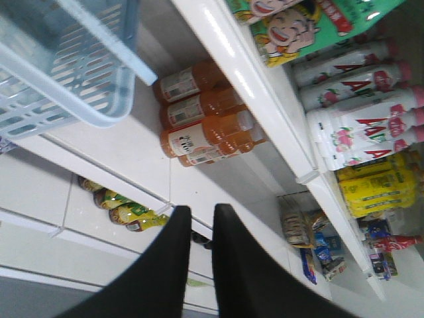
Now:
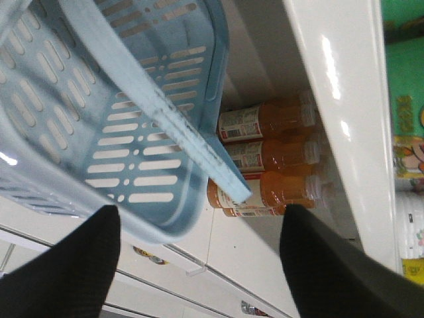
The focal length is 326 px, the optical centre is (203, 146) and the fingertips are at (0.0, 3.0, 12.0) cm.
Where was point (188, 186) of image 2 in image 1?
[119, 95]
